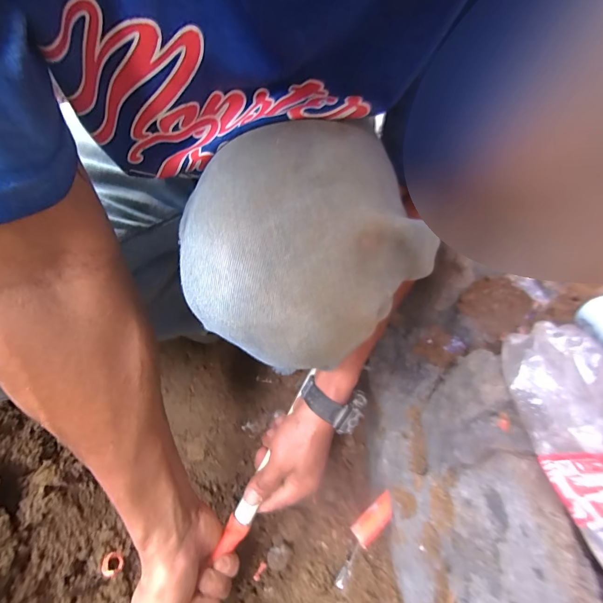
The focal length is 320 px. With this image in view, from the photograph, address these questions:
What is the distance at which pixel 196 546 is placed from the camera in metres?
0.307

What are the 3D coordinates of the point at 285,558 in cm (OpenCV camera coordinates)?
(-2.0, 31.9, 39.6)

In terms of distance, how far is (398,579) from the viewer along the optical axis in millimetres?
315

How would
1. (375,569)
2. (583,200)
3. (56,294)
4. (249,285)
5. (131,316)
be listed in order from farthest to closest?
(583,200)
(375,569)
(131,316)
(56,294)
(249,285)

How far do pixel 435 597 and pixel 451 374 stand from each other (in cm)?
19.2

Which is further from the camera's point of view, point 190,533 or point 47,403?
point 190,533

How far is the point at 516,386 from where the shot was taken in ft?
0.733

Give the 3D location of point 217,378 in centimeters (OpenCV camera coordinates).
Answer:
(-14.3, 13.1, 54.3)

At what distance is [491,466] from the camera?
23.1 cm

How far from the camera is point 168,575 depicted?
277 mm

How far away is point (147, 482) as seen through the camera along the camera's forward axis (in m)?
0.268

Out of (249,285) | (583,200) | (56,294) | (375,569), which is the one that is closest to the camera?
(249,285)

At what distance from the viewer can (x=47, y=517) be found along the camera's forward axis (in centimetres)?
34.5

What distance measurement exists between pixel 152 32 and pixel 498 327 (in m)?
0.353

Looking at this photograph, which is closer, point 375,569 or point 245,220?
point 245,220

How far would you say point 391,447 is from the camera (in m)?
0.351

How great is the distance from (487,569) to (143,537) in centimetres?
27.4

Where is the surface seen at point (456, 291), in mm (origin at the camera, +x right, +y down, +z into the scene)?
(156, -11, 319)

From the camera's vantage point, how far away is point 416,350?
1.169ft

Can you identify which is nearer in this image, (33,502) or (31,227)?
(31,227)

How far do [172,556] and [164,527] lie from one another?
0.027m

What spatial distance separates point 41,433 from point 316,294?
0.408m

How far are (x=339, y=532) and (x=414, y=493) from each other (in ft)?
0.493
